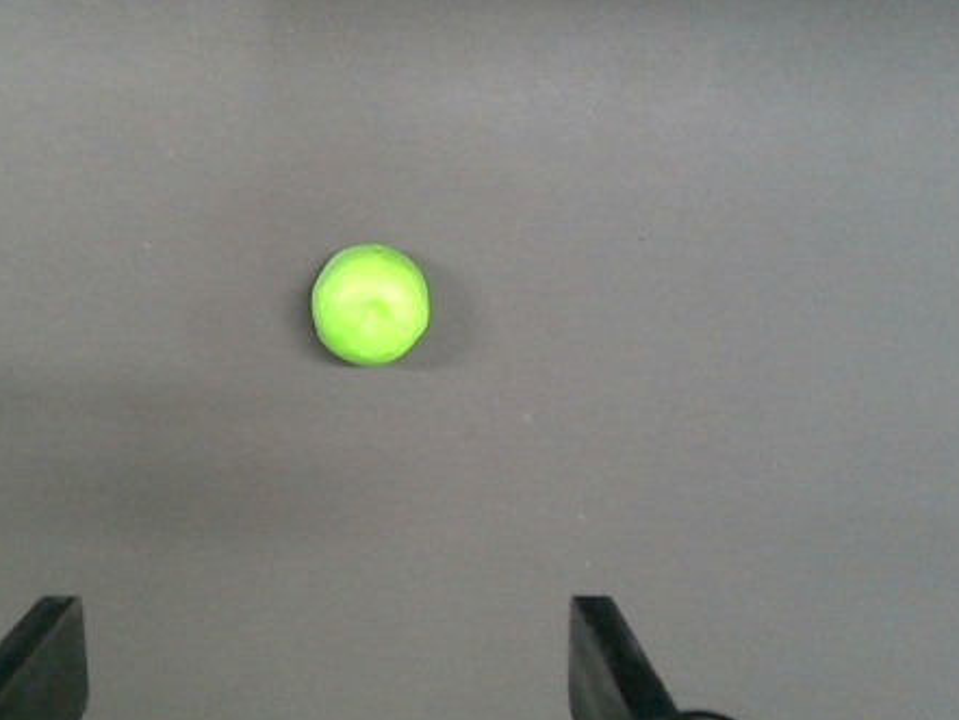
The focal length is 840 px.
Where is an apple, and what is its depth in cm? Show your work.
Location: (369, 306)
Opposite edges: (369, 243), (369, 365)
Size in the image = 365 − 243 = 122 px
True size ≈ 7.8 cm
Distance = focal length × true size ÷ size in the image = 840 × 7.8 ÷ 122 = 53.7 cm
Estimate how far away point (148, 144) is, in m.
0.57
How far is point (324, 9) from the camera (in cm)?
55.3
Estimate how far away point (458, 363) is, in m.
0.60
